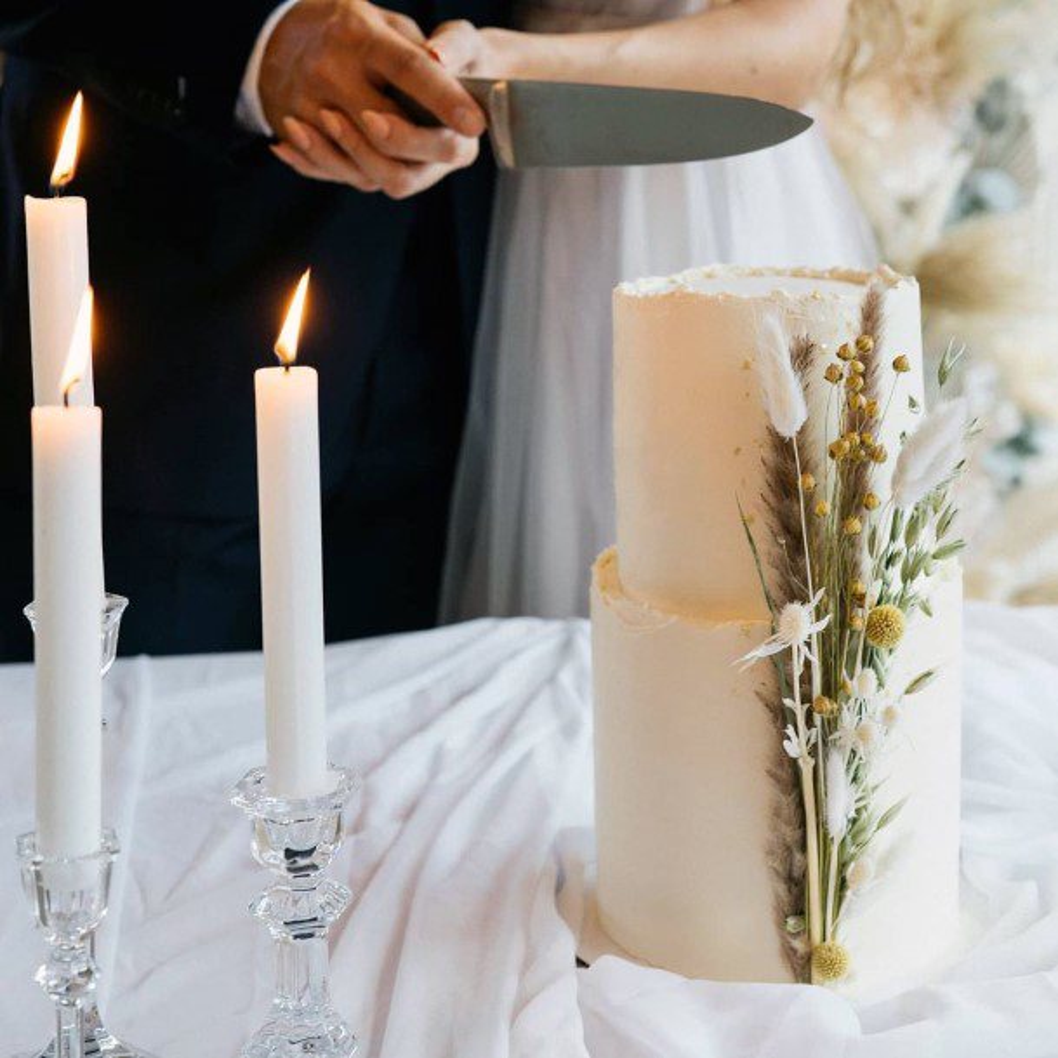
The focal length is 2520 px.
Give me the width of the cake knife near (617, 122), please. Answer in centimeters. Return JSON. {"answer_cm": 4.5}
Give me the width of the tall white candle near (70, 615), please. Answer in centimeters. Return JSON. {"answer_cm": 2.0}
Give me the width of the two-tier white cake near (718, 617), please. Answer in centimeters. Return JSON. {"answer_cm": 16.7}
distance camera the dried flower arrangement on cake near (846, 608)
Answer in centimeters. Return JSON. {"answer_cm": 111.4}
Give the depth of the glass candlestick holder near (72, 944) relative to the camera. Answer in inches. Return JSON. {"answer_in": 36.7}
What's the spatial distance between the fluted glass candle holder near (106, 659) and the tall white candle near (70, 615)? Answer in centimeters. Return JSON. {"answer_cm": 18.9}
